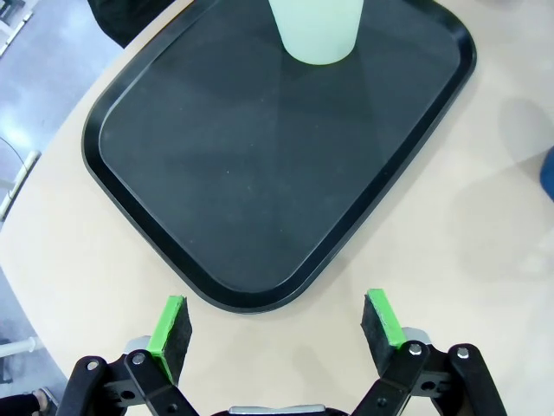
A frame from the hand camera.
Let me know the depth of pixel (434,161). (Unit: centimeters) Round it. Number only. 23
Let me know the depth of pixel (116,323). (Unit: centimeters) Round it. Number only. 24
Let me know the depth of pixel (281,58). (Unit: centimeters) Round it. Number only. 26
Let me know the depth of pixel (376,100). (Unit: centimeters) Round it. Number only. 24
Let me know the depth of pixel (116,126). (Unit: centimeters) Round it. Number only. 27
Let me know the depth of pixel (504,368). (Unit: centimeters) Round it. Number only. 19
